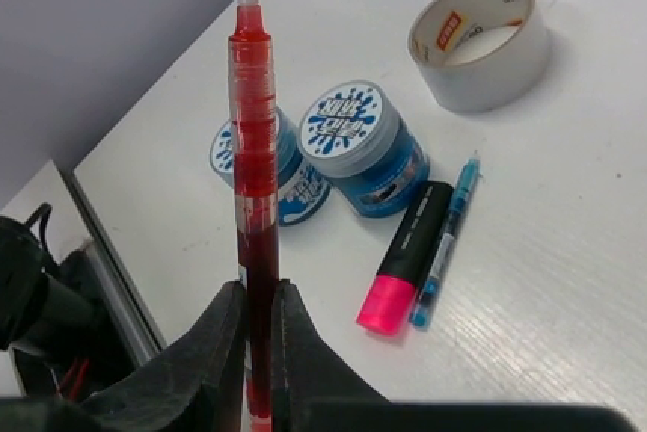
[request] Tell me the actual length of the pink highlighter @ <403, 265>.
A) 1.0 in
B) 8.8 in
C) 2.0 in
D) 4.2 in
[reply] D
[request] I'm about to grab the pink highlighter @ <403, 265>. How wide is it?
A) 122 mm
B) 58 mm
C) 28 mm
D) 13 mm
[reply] C
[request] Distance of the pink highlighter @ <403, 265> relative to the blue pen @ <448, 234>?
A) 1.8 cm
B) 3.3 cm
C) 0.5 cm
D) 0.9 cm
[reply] B
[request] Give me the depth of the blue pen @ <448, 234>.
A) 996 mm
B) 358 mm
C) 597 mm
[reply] B
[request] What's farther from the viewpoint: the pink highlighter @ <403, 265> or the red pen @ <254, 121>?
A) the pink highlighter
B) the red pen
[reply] A
